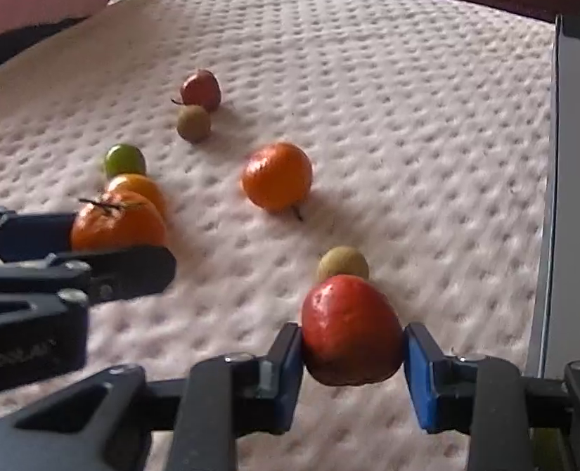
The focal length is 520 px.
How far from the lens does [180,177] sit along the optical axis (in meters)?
0.324

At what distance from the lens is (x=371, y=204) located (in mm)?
289

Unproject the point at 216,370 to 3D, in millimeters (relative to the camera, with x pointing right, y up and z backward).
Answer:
(-14, -25, -94)

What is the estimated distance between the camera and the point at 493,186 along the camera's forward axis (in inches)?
11.40

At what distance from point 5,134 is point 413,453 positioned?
39.0 centimetres

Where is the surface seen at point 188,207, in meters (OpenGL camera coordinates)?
(-0.060, 0.016, -0.302)

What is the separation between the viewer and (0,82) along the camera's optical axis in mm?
478

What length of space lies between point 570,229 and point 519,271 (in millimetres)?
33

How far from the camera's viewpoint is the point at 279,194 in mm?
278

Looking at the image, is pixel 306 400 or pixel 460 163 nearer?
pixel 306 400

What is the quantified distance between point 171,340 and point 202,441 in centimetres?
17.0

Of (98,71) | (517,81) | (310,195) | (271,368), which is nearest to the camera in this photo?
(271,368)

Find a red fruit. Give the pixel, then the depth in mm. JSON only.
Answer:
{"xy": [352, 330], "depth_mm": 131}

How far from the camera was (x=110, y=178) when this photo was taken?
0.311m

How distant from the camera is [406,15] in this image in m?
0.498

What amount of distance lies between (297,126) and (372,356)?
0.250 meters

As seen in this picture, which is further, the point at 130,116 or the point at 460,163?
the point at 130,116

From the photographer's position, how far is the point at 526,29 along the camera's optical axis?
456mm
